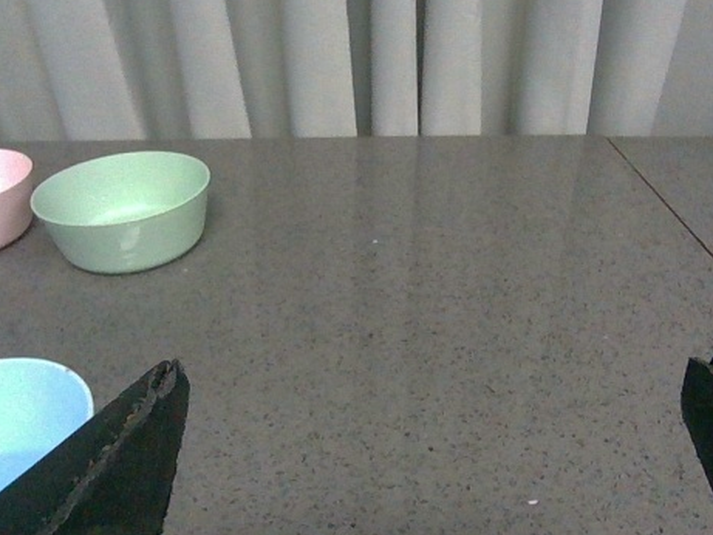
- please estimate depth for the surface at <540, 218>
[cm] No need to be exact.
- 47 centimeters
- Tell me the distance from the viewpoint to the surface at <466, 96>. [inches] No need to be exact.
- 24 inches
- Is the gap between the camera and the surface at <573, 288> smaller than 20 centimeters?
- no
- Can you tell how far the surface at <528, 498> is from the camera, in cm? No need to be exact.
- 26 centimeters
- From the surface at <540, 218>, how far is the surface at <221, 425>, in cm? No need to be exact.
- 29 centimeters
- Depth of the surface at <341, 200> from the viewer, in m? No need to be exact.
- 0.50 meters
